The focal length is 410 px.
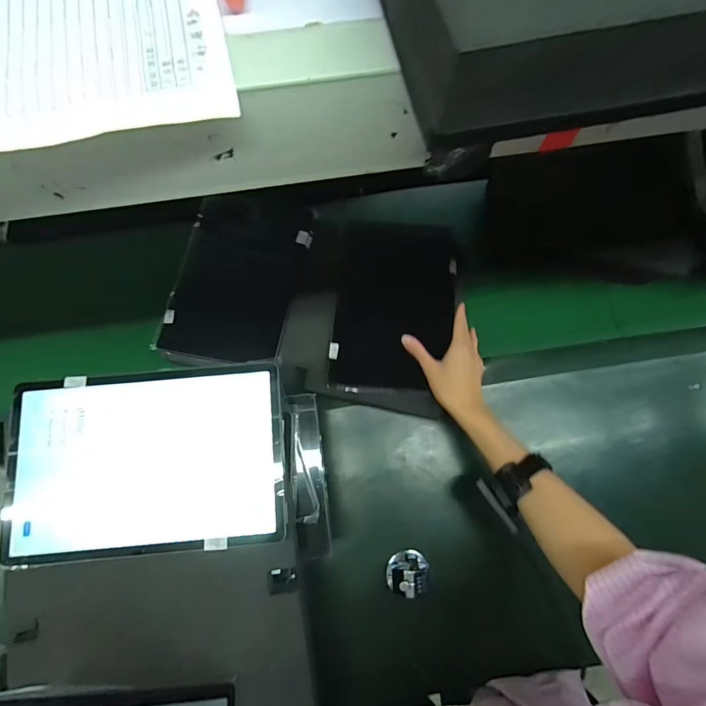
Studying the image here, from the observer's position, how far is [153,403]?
439 mm

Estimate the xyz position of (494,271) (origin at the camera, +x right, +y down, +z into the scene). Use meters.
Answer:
(0.223, -0.129, 0.648)

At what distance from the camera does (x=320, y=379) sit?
0.552 m

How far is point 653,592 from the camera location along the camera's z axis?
28.6 cm

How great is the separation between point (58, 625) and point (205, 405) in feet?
0.756

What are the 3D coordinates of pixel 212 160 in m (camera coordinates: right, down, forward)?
(-0.055, -0.076, 0.165)

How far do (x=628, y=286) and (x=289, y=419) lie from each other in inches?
20.74

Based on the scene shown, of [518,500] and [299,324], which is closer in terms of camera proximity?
[518,500]

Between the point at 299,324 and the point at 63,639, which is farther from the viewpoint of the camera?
the point at 299,324

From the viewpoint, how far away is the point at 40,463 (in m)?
0.392

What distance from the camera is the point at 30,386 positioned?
0.407 metres

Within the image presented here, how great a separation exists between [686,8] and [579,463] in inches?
23.25

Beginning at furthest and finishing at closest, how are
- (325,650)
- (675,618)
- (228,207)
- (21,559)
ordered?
(228,207) > (325,650) > (21,559) > (675,618)

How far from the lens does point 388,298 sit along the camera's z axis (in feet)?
1.930

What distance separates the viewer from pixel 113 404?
0.420 meters

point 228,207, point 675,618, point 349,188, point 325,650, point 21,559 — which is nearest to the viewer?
point 675,618

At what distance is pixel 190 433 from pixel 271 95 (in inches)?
15.10

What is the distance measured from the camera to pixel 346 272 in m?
0.600

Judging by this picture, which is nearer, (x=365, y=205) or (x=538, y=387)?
(x=538, y=387)

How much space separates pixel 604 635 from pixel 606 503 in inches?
13.44

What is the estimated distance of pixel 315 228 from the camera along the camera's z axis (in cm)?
62.3

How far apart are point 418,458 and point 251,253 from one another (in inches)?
15.17

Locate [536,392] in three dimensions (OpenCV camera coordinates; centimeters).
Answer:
(25.2, 5.5, 56.4)
